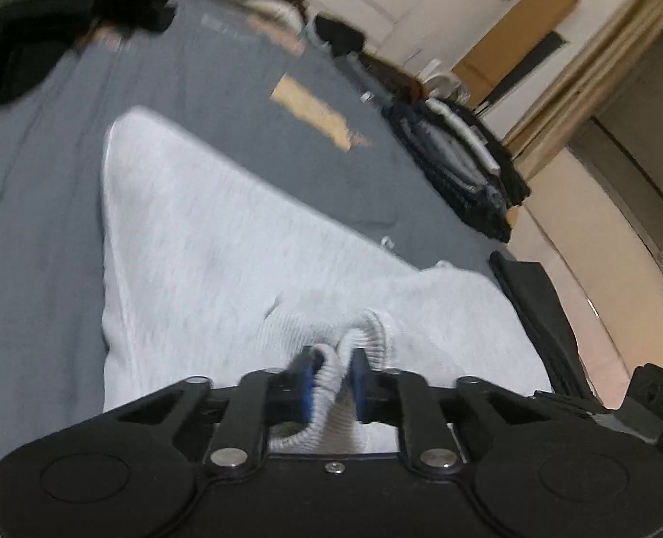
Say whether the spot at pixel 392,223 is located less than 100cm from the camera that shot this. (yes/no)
Yes

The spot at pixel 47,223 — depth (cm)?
18.8

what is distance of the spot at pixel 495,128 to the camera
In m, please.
1.745

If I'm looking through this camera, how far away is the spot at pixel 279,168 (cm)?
43.6

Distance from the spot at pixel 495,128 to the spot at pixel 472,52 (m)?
0.514

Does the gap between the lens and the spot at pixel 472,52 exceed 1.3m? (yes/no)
Yes

